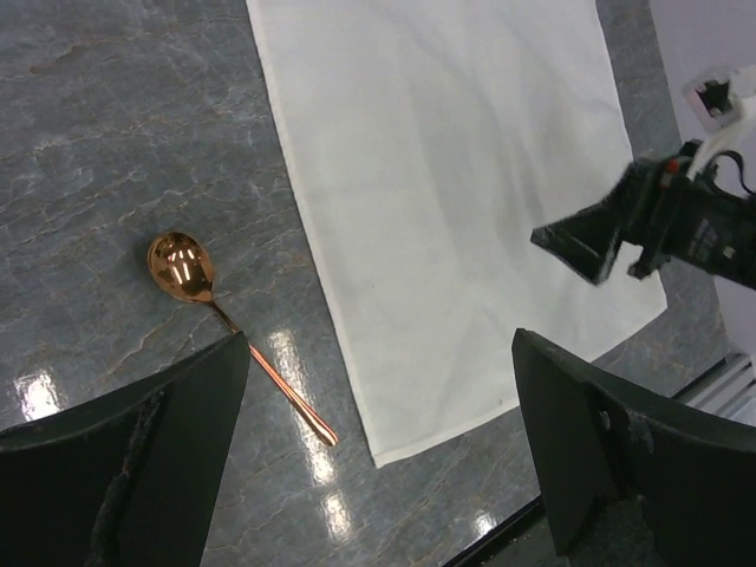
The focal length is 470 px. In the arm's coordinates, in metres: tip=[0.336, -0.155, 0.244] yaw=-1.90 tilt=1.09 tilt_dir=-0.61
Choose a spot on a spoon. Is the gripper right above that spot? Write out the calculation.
Spoon: pixel (180, 265)
Spot straight below the gripper: (237, 347)
Gap right in the image ≈ -0.045 m
Gap up in the image ≈ 0.055 m
Image right, in the arm's axes = (cos(yaw), sin(yaw)) = (cos(-1.90), sin(-1.90)) = (-0.323, -0.946)
Image up, in the arm's axes = (-sin(yaw), cos(yaw)) = (0.946, -0.323)
Move = gap right * image right + gap up * image up = -0.045 * (-0.323, -0.946) + 0.055 * (0.946, -0.323) = (0.067, 0.025) m
Target = tip + move = (0.336, -0.155) + (0.067, 0.025) = (0.403, -0.130) m
Distance to move = sqrt(0.067^2 + 0.025^2) = 0.072 m
Lined up (within 0.02 m)? 0.072 >= 0.02, so no
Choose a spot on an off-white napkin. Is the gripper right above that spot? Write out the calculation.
Off-white napkin: pixel (447, 126)
Spot straight below the gripper: (237, 347)
Gap right in the image ≈ 0.197 m
Gap up in the image ≈ 0.224 m
Image right, in the arm's axes = (cos(yaw), sin(yaw)) = (cos(-1.90), sin(-1.90)) = (-0.323, -0.946)
Image up, in the arm's axes = (-sin(yaw), cos(yaw)) = (0.946, -0.323)
Move = gap right * image right + gap up * image up = 0.197 * (-0.323, -0.946) + 0.224 * (0.946, -0.323) = (0.148, -0.259) m
Target = tip + move = (0.336, -0.155) + (0.148, -0.259) = (0.484, -0.414) m
Distance to move = sqrt(0.148^2 + (-0.259)^2) = 0.298 m
Lined up (within 0.02 m)? 0.298 >= 0.02, so no
